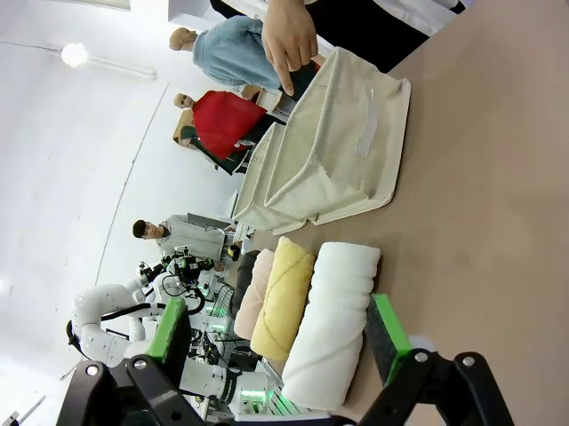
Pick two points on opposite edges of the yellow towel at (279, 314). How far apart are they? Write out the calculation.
Actual span ~ 21.7 cm
Edge pixels: (268, 358), (299, 246)
Span in pixels = sqrt((299 - 268)**2 + (358 - 246)**2) = 116 px
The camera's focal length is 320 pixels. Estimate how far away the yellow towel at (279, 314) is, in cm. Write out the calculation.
Distance = focal length * actual span / span in pixels = 320 * 21.7 / 116 = 59.9 cm
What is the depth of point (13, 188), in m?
3.702
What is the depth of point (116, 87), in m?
4.346
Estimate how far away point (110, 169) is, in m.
4.394
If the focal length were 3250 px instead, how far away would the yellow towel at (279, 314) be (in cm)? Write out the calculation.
Distance = focal length * actual span / span in pixels = 3250 * 21.7 / 116 = 608.0 cm
